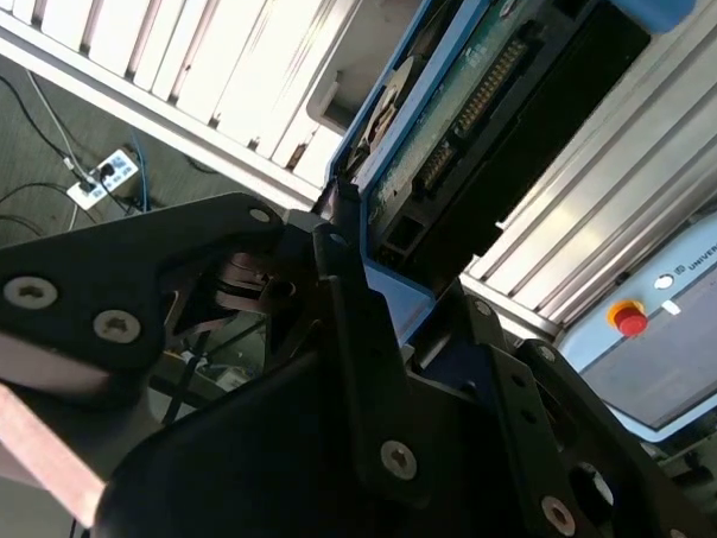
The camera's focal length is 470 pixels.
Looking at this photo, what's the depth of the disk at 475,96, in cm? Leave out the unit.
11.2
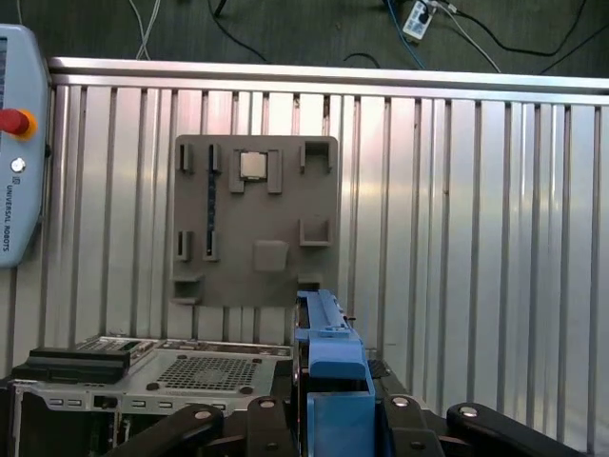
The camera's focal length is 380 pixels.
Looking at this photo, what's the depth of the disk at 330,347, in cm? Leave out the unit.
13.3
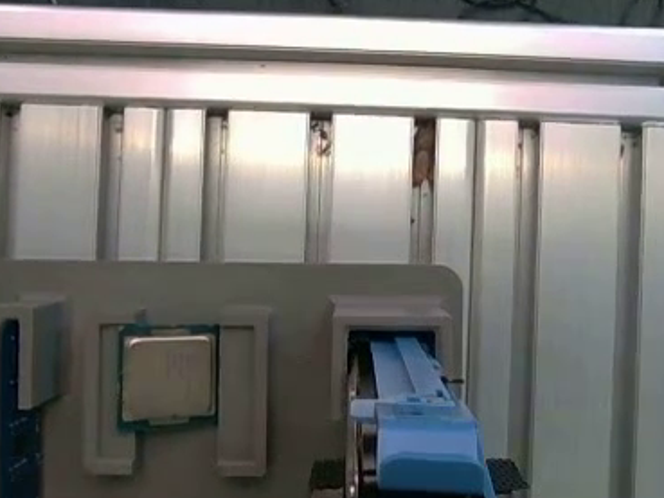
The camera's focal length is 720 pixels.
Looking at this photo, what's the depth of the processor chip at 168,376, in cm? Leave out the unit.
26.0
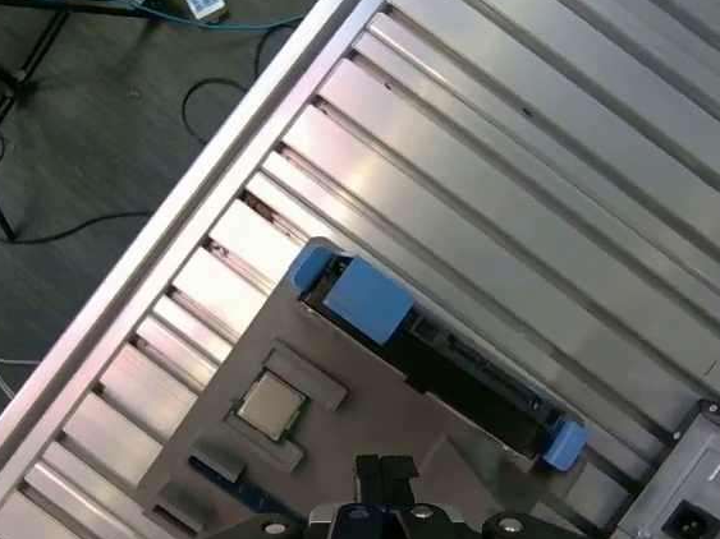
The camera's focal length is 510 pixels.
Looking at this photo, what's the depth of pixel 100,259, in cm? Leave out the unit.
116.4
